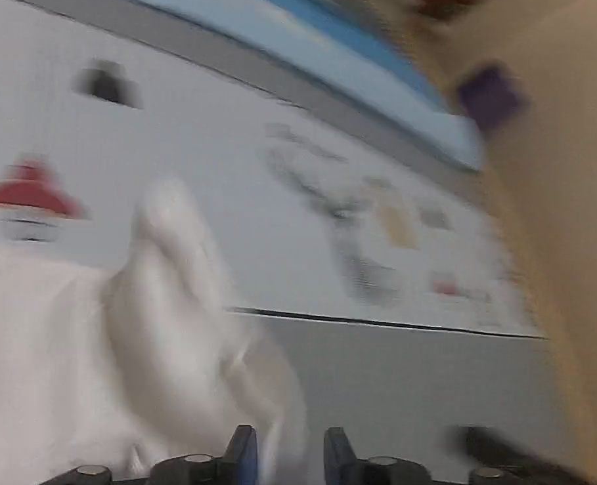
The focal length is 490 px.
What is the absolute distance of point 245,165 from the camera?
509 mm

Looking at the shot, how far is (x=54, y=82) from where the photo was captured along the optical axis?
0.377 metres

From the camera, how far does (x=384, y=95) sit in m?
0.925

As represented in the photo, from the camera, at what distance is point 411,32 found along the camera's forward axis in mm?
1530

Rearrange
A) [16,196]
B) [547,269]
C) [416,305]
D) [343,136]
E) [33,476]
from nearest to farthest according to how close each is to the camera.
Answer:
1. [33,476]
2. [16,196]
3. [416,305]
4. [343,136]
5. [547,269]

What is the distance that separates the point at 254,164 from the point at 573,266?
119.8cm

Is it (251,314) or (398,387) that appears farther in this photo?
(398,387)

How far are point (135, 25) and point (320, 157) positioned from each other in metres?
0.289

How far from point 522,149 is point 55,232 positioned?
1540 mm

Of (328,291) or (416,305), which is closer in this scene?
(328,291)

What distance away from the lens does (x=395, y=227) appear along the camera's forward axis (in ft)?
2.285

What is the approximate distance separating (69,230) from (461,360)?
1.759 ft

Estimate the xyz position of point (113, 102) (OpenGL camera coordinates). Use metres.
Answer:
(-0.168, 0.134, -0.417)

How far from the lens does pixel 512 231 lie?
112.1 cm

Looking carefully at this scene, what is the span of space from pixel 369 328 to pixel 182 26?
1.448ft

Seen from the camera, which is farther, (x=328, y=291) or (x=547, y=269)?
(x=547, y=269)

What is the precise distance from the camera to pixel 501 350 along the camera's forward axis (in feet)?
2.575

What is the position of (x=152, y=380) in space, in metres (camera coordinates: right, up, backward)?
(-0.069, -0.063, -0.216)

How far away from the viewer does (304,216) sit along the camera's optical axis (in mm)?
537

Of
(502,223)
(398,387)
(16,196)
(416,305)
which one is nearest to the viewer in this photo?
(16,196)

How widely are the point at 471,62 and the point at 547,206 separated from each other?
544 millimetres

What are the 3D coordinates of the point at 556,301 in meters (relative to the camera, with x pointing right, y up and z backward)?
(0.786, -0.155, -1.337)

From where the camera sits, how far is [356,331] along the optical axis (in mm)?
497
